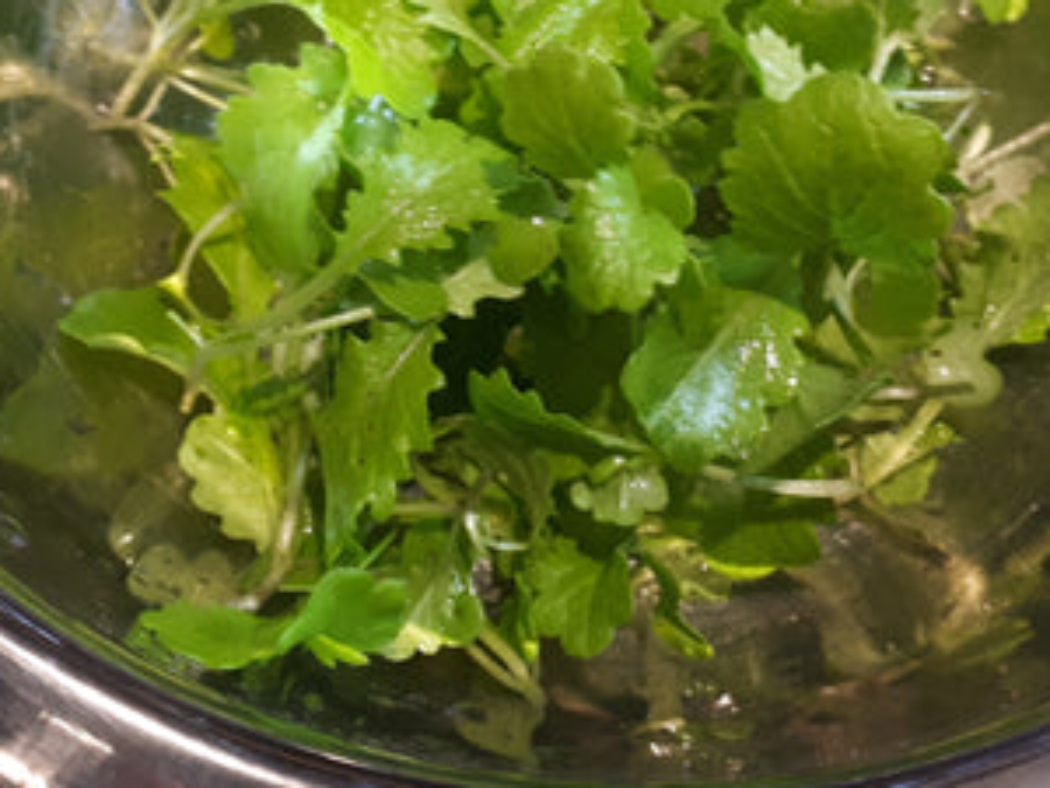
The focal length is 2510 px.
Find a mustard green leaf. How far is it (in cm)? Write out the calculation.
Location: (838, 173)
Edge pixels: (726, 155), (946, 201)
Apparent size = sqrt((946 - 726)^2 + (201 - 155)^2) = 225 px
Physical size: about 2.9 cm
Depth = focal length * physical size / apparent size = 2510 * 2.9 / 225 = 32.4 cm
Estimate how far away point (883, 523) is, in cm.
35.4
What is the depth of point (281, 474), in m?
0.338
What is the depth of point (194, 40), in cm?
39.4
